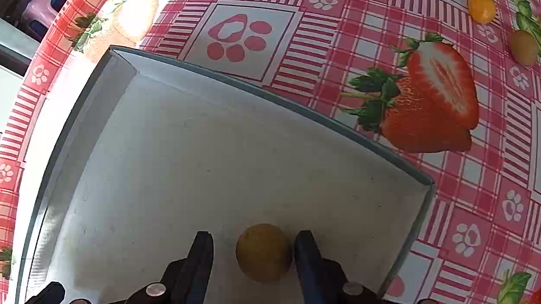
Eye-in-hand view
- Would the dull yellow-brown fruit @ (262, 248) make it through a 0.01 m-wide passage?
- No
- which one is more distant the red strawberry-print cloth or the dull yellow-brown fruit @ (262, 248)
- The red strawberry-print cloth
